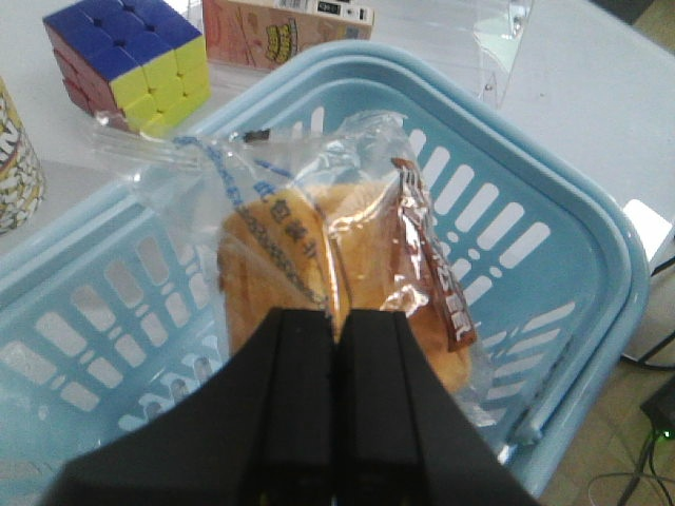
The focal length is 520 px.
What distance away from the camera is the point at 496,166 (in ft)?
0.999

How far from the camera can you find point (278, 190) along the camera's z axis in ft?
0.511

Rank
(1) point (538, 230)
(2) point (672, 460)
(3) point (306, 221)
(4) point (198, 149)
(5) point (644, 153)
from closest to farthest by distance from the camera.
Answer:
(3) point (306, 221), (4) point (198, 149), (1) point (538, 230), (5) point (644, 153), (2) point (672, 460)

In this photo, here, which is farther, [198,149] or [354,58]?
[354,58]

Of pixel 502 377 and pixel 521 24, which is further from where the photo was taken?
pixel 521 24

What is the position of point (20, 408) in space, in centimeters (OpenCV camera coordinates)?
(-16.1, 9.1, 26.5)

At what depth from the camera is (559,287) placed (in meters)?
0.309

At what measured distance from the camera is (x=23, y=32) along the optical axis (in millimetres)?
515

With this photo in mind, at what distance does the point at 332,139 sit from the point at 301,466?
0.417 feet

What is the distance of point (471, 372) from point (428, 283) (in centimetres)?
4.1

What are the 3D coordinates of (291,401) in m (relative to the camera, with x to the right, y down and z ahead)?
(-0.007, 0.027, 0.082)

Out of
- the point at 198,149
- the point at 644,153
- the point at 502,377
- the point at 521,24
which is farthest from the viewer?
the point at 644,153

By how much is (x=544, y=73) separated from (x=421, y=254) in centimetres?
51.0

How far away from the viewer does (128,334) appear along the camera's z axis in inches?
12.77

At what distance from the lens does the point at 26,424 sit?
267 mm

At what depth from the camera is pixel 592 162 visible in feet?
1.779

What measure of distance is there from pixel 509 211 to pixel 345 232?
0.648 feet

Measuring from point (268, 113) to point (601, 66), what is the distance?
1.618 feet

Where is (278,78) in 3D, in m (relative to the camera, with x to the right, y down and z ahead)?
(-0.033, -0.085, 0.291)

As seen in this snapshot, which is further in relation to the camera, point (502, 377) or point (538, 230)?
point (538, 230)

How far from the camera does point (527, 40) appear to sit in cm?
61.7

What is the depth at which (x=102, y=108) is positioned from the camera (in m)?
0.434

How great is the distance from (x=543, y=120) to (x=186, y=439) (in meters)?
0.565
